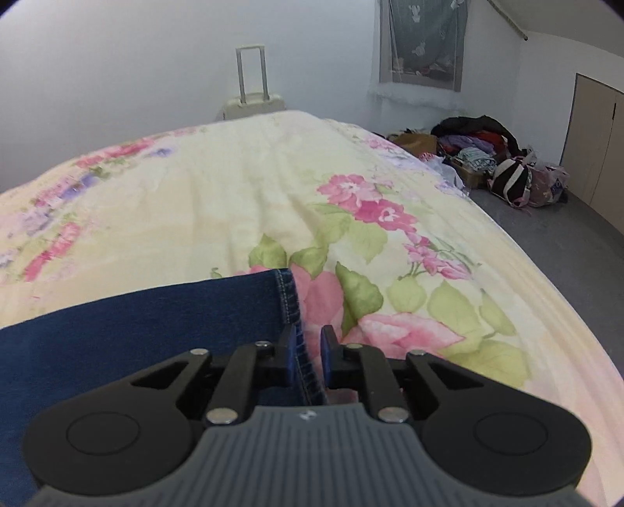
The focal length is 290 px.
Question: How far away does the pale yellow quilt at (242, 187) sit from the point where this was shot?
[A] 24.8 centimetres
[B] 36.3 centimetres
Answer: B

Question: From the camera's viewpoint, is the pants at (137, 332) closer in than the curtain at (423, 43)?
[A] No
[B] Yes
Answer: B

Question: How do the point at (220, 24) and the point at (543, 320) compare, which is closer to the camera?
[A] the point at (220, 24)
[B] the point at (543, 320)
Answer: B

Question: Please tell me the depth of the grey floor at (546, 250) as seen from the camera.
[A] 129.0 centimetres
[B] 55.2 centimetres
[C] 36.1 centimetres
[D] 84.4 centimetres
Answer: A

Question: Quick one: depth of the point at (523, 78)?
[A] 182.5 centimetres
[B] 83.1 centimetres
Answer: A

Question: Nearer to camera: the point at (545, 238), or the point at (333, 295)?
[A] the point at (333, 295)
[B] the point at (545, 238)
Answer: A

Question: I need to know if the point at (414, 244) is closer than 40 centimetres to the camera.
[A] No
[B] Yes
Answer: B

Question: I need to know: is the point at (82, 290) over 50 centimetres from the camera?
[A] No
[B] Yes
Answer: A

